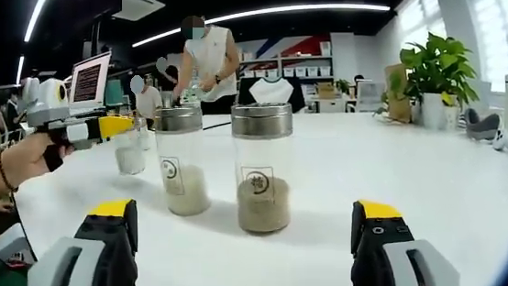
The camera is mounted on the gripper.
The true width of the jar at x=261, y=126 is 0.047 m.
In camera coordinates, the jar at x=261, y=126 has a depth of 0.144 m.
